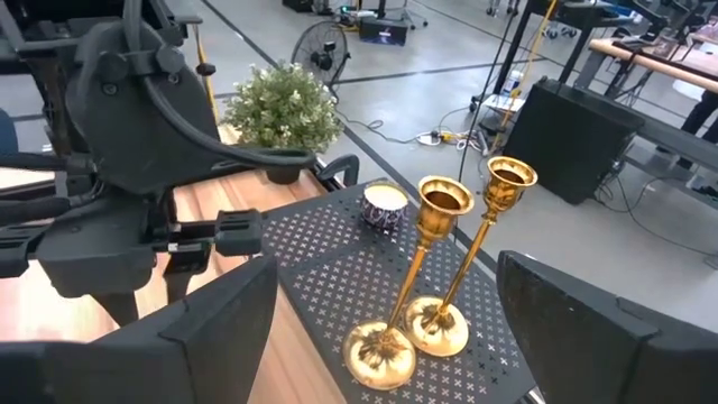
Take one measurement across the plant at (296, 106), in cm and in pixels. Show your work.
True size ≈ 17.7 cm
Edge pixels: (229, 100), (334, 110)
Size in pixels = √((334 − 229)² + (110 − 100)²) = 105 px
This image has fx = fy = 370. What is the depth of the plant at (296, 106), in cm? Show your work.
Depth = focal length × true size / size in pixels = 370 × 17.7 / 105 = 62.4 cm
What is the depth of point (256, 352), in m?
0.088
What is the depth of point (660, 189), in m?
2.569
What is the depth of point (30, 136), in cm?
201.2
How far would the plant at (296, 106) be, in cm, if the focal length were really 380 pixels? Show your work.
Depth = focal length × true size / size in pixels = 380 × 17.7 / 105 = 64.1 cm
